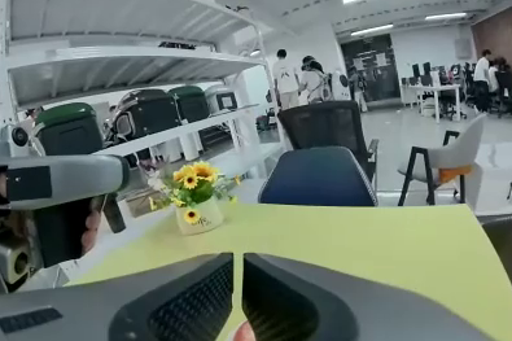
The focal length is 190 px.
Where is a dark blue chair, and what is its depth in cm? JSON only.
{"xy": [318, 179], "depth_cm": 70.3}
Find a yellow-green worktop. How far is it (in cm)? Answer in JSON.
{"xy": [370, 234], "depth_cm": 32.0}
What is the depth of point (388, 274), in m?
0.228
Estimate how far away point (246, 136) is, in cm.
230.2
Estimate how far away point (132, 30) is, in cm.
126.4
